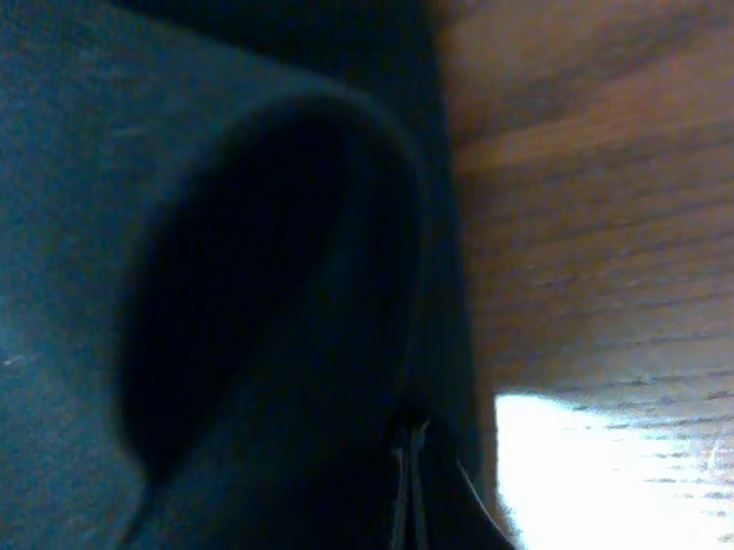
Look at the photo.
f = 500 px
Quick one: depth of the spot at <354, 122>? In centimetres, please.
9.1 centimetres
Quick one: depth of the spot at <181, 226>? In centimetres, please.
11.2 centimetres
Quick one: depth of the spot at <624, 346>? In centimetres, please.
8.6 centimetres
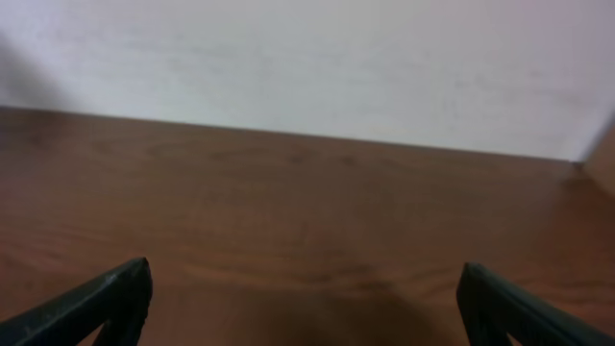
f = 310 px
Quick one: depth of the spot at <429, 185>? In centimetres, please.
50.8 centimetres
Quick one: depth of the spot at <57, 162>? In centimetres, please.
47.0 centimetres
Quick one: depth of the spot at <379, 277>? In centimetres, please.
35.0 centimetres
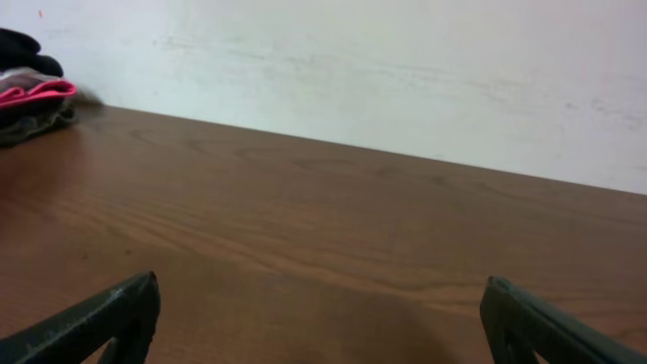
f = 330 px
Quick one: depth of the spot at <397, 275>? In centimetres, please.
34.0 centimetres
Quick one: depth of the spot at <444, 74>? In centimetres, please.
53.1 centimetres
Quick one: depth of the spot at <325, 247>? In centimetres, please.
37.0 centimetres
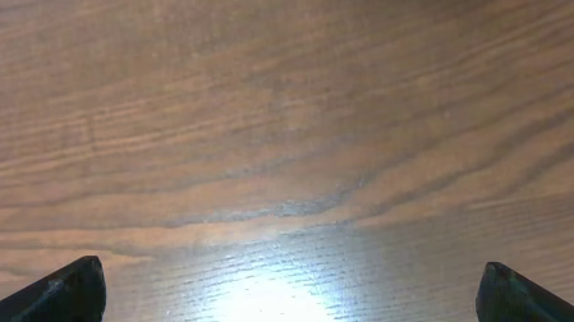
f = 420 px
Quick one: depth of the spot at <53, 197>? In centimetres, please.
30.8 centimetres
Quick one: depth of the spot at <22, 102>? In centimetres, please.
30.7 centimetres
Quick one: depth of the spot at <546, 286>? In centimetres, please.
25.4 centimetres
